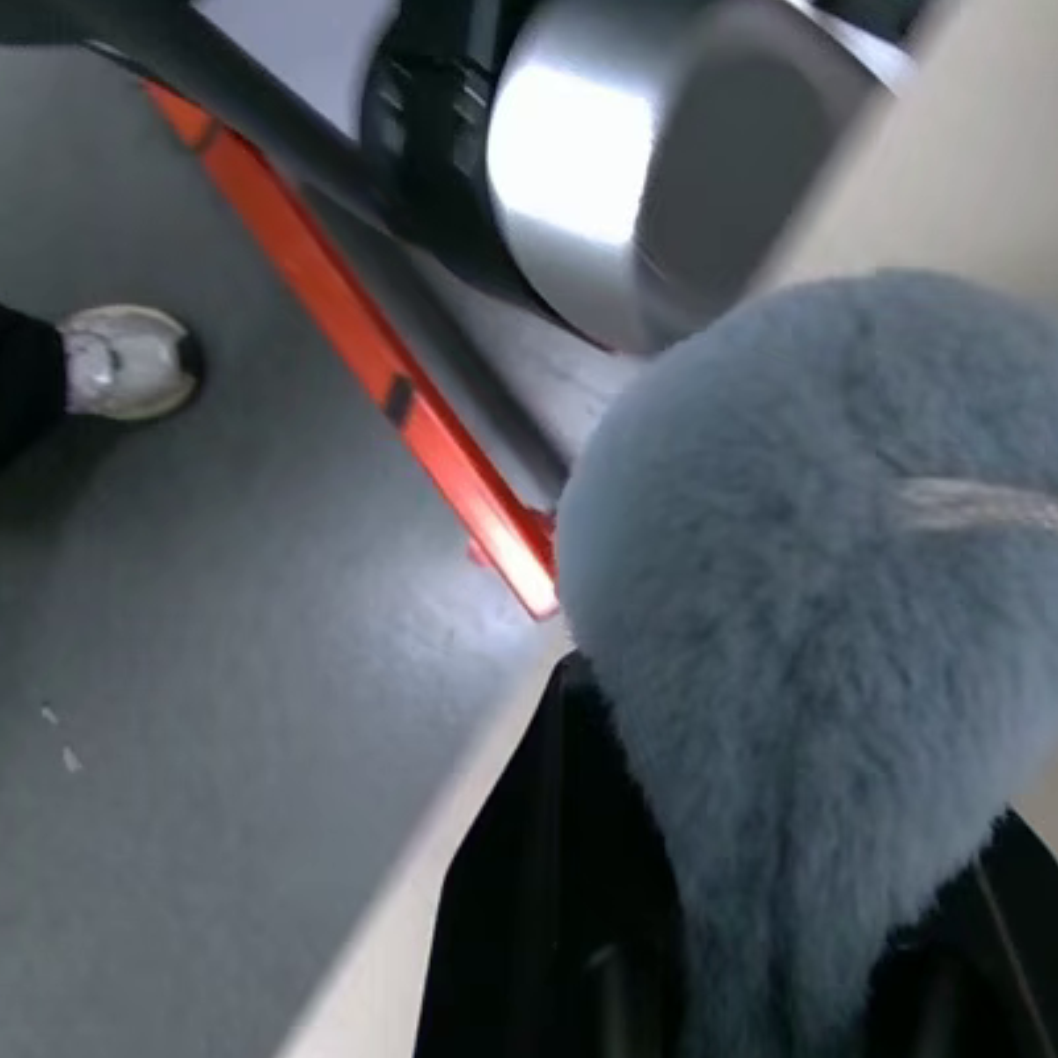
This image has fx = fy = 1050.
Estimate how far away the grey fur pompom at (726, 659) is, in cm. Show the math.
Real size ≈ 3.2 cm
Endpoints: (560, 560), (995, 820)
Size in pixels = √((995 − 560)² + (820 − 560)²) = 507 px
Distance = focal length × real size ÷ size in pixels = 1050 × 3.2 ÷ 507 = 6.6 cm
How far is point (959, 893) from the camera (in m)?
0.062
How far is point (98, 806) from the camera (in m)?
1.019
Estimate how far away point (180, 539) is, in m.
0.960
